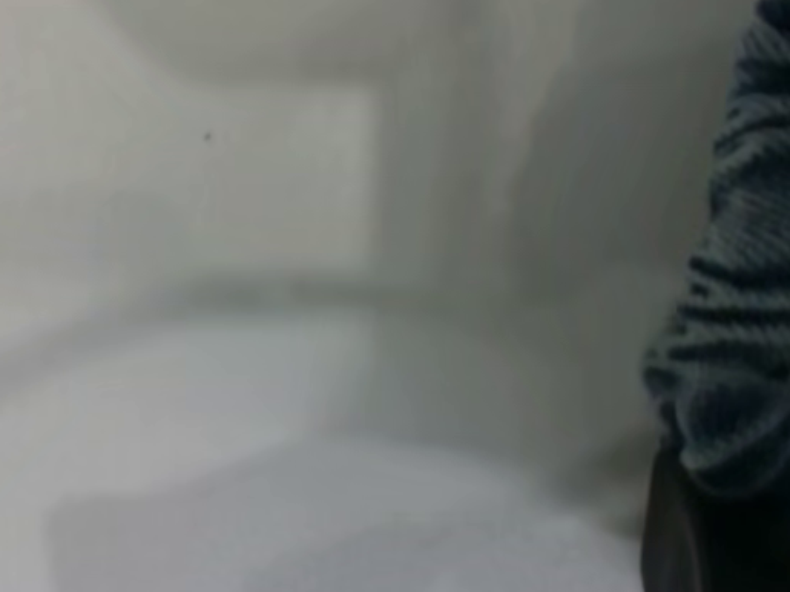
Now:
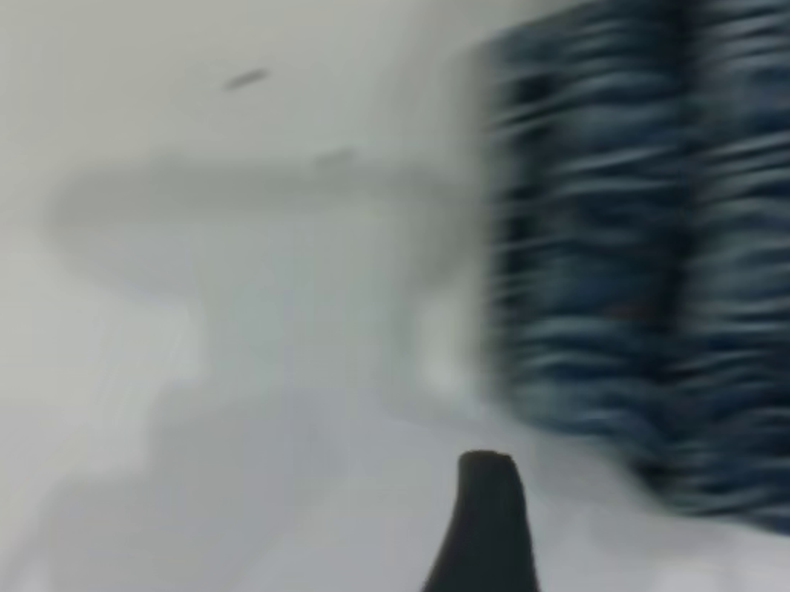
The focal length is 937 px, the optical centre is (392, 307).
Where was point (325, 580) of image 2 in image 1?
out of view
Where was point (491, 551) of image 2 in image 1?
on the gripper
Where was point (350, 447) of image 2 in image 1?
out of view
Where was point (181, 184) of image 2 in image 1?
out of view
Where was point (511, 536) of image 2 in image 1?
on the gripper
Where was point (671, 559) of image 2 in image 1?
out of view
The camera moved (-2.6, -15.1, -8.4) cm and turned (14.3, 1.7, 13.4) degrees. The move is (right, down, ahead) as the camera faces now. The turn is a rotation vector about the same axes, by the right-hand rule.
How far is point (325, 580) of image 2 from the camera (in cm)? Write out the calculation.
In image 1: out of view, so can't triangulate
Depth ≈ 29.8 cm
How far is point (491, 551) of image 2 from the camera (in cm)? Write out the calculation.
In image 1: it moves with the camera, so can't triangulate
Depth ≈ 10.0 cm
